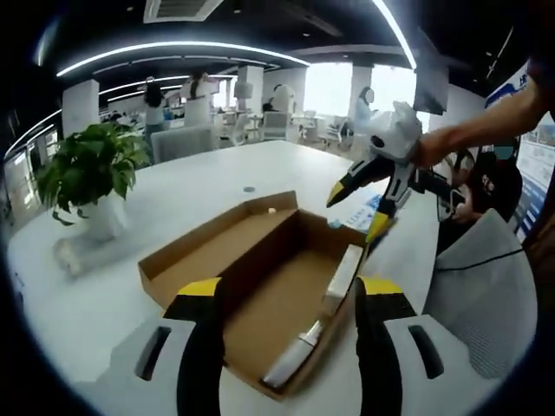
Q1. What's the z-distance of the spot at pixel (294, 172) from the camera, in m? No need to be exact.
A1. I'd estimate 0.78 meters.

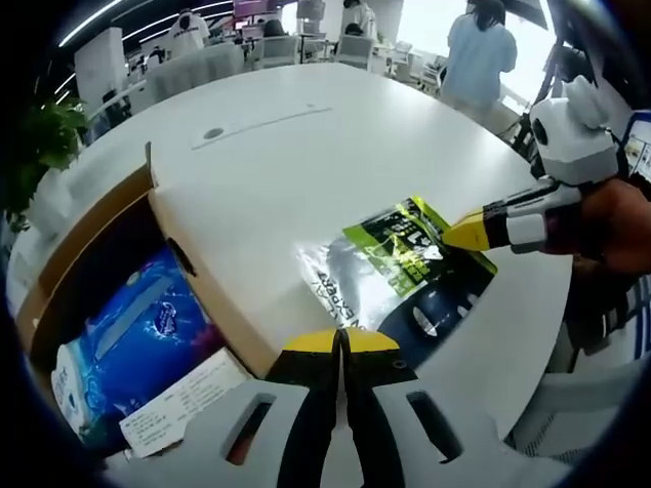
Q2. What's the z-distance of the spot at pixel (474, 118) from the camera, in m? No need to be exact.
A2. I'd estimate 1.08 meters.

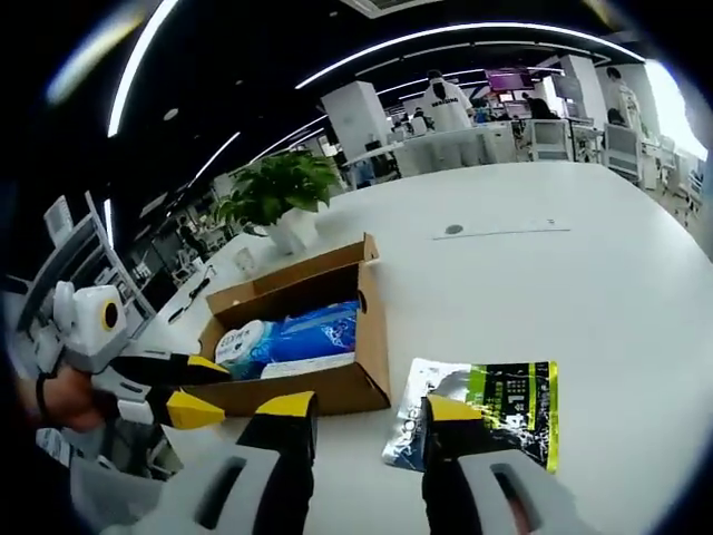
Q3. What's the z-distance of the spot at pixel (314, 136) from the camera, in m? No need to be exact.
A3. I'd estimate 5.20 meters.

